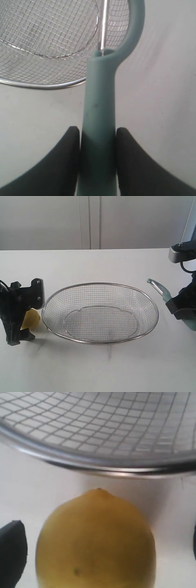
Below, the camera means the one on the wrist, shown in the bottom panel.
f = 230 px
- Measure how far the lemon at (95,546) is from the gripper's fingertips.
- 30mm.
